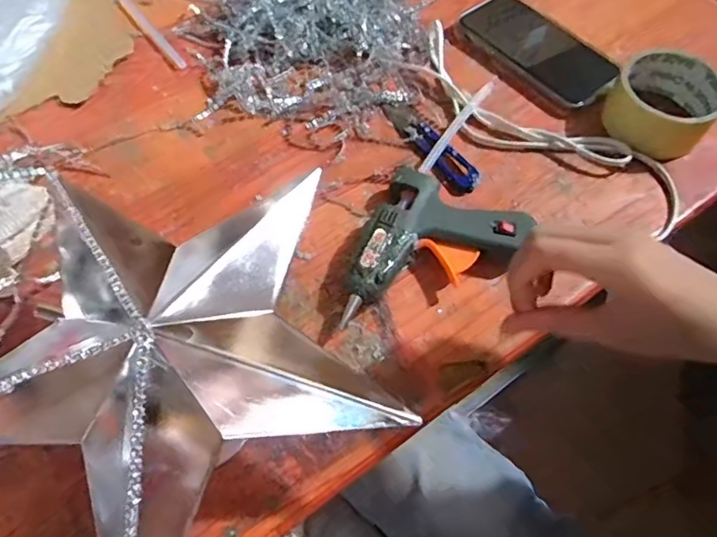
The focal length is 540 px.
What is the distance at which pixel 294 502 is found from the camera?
1.051ft

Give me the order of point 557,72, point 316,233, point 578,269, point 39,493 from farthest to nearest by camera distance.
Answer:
1. point 557,72
2. point 316,233
3. point 39,493
4. point 578,269

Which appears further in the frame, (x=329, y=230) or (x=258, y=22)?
(x=258, y=22)

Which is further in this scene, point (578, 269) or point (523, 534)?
point (523, 534)

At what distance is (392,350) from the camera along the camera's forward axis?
36.6 centimetres

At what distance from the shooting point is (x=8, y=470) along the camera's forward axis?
32.1cm

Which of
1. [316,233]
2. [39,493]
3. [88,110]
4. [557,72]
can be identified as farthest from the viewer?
[557,72]

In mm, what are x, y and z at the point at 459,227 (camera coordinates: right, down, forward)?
(73, -30, 392)

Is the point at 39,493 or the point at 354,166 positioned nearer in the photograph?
the point at 39,493

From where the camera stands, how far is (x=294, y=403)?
10.82 inches

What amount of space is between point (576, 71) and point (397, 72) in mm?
178

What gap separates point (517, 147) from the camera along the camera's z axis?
0.459 meters

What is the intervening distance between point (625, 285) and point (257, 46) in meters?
0.388

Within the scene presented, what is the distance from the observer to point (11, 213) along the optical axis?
15.39 inches

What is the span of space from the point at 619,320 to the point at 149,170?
36.1 centimetres

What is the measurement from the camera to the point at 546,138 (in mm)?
456

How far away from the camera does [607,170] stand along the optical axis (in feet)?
1.479

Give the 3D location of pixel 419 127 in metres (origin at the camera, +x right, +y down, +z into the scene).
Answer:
(0.053, -0.122, 0.468)

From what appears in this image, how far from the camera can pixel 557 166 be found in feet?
1.486

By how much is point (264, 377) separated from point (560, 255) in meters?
0.162

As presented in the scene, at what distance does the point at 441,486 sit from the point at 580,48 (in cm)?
41.8

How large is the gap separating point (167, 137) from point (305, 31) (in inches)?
6.36

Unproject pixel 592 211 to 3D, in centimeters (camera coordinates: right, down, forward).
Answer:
(18.8, -4.6, 43.5)
